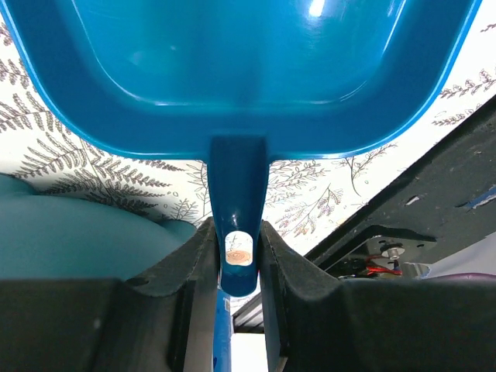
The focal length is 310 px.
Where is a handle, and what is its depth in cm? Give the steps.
Position in the image: (238, 162)
Endpoints: (213, 216), (261, 216)
Size in pixels = 261 − 213 = 48 px
Physical size ≈ 1.7 cm
Depth = focal length × physical size ÷ size in pixels = 310 × 1.7 ÷ 48 = 11.0 cm
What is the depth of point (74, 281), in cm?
3.4
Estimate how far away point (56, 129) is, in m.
0.148
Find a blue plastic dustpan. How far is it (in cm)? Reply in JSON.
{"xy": [238, 85], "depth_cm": 11.0}
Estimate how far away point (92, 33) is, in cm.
9.8
